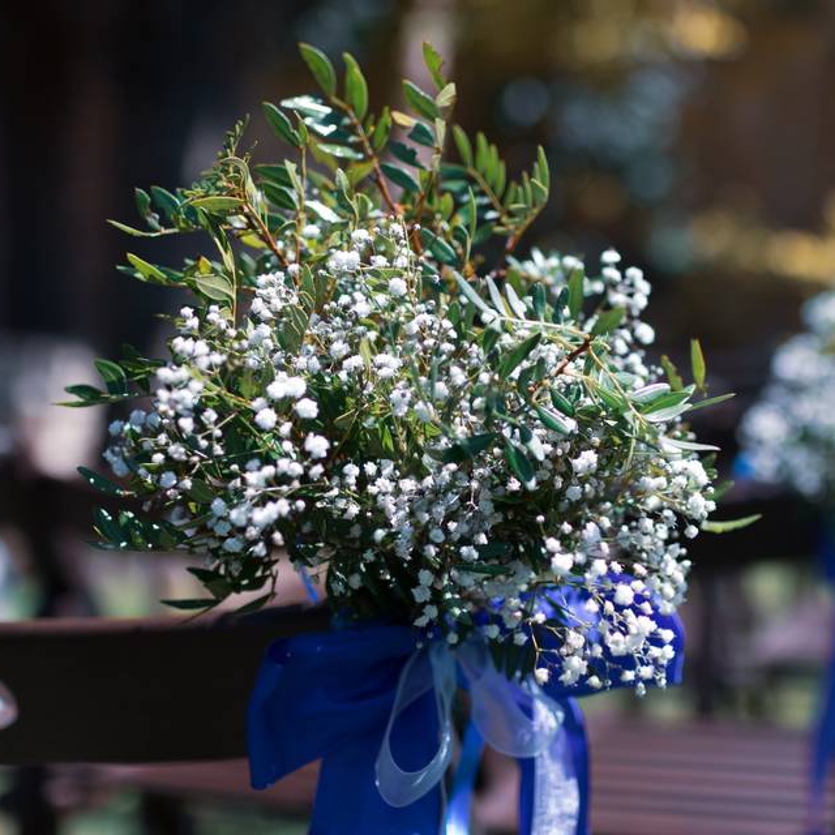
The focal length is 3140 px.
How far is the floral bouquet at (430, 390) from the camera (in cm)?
112.2
